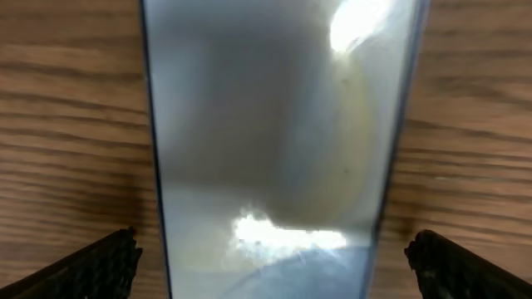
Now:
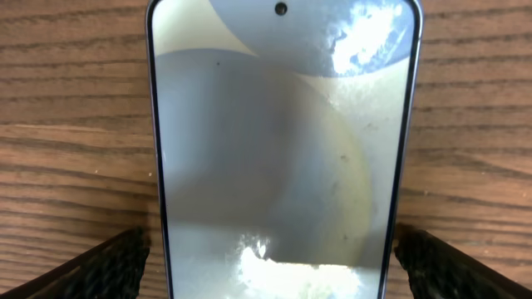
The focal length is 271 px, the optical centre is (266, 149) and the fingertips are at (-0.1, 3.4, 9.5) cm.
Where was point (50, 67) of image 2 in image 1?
out of view
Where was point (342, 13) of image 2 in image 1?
out of view
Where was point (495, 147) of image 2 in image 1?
[513, 75]
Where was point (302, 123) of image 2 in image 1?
[303, 44]
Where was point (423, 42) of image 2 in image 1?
out of view
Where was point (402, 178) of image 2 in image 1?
[407, 108]
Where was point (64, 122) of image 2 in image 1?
[55, 43]
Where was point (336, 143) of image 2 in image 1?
[337, 65]
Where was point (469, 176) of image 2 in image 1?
[484, 108]
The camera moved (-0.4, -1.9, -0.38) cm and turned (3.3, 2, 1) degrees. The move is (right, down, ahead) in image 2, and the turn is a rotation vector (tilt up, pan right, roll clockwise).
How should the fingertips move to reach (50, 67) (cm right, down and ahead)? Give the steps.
Match in image 1: out of view, so can't triangulate
Estimated depth ~ 8.6 cm
Right of the camera = (x - centre x) * depth / focal length = (50 - 266) * 8.6 / 271 = -6.9 cm
Down from the camera = (y - centre y) * depth / focal length = (67 - 149) * 8.6 / 271 = -2.6 cm
Offset = (right, down, depth) - fingertips = (-6.9, -2.6, 8.6) - (-0.1, 3.4, 9.5) = (-6.8, -6.0, -0.9) cm
Between the fingers? no
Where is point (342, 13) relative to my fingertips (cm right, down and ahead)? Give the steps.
Match in image 1: out of view, so can't triangulate
Estimated depth ~ 7.9 cm
Right of the camera = (x - centre x) * depth / focal length = (342 - 266) * 7.9 / 271 = 2.2 cm
Down from the camera = (y - centre y) * depth / focal length = (13 - 149) * 7.9 / 271 = -4.0 cm
Offset = (right, down, depth) - fingertips = (2.2, -4.0, 7.9) - (-0.1, 3.4, 9.5) = (2.3, -7.4, -1.6) cm
Between the fingers? no
